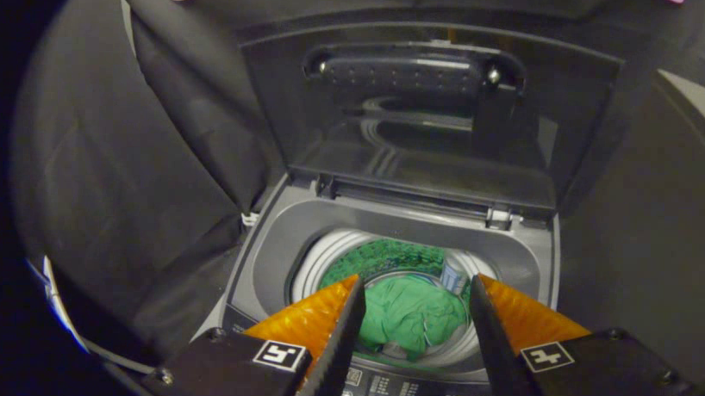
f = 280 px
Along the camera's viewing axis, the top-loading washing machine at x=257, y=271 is 0.301 meters out.
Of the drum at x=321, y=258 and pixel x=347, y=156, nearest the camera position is pixel x=347, y=156.
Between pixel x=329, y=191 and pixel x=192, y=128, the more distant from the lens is pixel x=192, y=128.
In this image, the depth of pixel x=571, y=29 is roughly 0.285 meters.
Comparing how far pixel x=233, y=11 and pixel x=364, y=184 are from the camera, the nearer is pixel x=364, y=184.
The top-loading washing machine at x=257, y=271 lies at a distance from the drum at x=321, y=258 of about 0.089 meters.
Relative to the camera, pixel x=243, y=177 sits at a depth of 0.997 meters.
